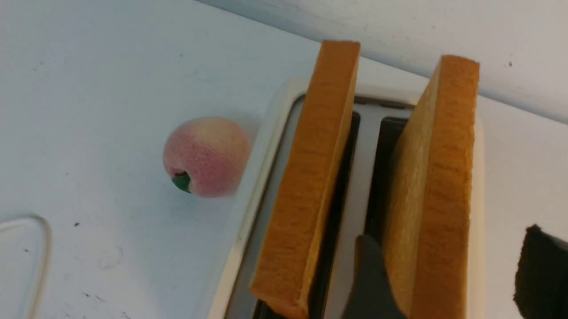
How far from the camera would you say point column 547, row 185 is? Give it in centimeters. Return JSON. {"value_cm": 39.4}
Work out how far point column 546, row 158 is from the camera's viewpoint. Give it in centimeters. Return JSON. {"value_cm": 41.0}
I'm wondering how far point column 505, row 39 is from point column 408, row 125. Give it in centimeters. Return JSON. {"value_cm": 26.1}
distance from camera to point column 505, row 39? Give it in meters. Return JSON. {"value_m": 0.409}
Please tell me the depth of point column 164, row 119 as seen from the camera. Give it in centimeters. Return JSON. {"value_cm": 45.5}
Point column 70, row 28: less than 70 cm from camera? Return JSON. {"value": true}
